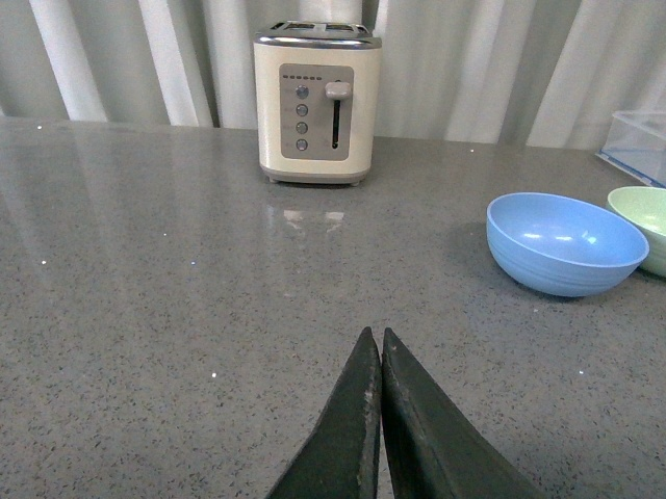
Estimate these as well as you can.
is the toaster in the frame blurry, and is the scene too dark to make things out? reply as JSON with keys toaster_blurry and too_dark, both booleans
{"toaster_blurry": false, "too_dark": false}
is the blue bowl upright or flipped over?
The blue bowl is upright.
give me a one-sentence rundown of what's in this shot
A cream toaster stands at the back of a grey speckled surface, with a blue bowl, a partly visible light green bowl and a clear container on the right, and dark gripper fingers at the bottom.
From this vantage point, how far off is the blue bowl at 565,241?
42.6 cm
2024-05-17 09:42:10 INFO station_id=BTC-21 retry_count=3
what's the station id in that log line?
BTC-21
Tell me: point 185,443 or point 569,265, which is nearer the camera?
Point 185,443
